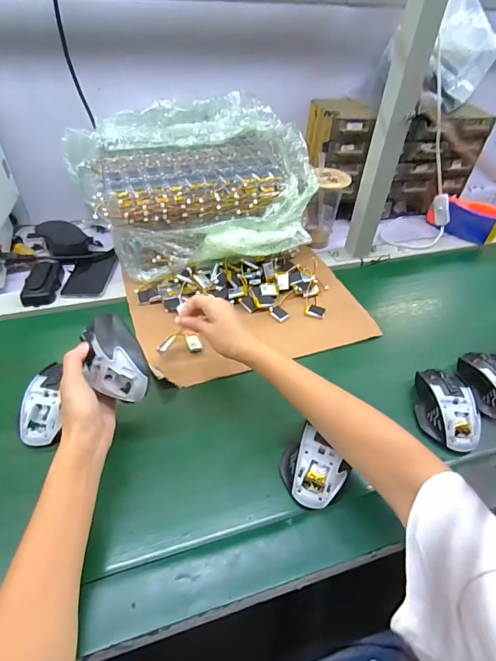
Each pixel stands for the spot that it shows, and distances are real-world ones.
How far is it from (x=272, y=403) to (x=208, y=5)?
0.709 m

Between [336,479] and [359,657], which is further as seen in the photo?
[359,657]

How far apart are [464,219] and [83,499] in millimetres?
887

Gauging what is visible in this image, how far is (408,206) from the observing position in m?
0.904

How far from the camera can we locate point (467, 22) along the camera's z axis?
25.12 inches

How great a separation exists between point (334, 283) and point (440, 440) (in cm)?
32.1

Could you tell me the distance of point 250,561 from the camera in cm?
35.0

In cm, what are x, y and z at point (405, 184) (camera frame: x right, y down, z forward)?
(35.2, -32.9, 83.6)

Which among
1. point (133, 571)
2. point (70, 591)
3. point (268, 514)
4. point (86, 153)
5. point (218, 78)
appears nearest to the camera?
point (70, 591)

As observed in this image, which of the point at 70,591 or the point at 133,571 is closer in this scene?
the point at 70,591

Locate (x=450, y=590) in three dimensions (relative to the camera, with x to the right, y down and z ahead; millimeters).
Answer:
(144, 185, 265)

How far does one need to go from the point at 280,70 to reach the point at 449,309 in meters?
0.714

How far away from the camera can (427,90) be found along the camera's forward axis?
678 mm

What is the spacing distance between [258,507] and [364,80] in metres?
0.829

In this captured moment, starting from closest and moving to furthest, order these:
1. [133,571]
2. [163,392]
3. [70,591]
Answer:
1. [70,591]
2. [133,571]
3. [163,392]

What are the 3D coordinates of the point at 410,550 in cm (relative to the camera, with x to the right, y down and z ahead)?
(13.7, 18.6, 31.6)

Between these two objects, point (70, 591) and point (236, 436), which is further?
point (236, 436)

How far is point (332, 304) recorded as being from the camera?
0.636 m

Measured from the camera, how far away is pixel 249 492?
1.338 ft

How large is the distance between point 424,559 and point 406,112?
0.593m

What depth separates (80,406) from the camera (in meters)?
0.349

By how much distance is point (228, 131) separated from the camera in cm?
70.6

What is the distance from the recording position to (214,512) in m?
0.394
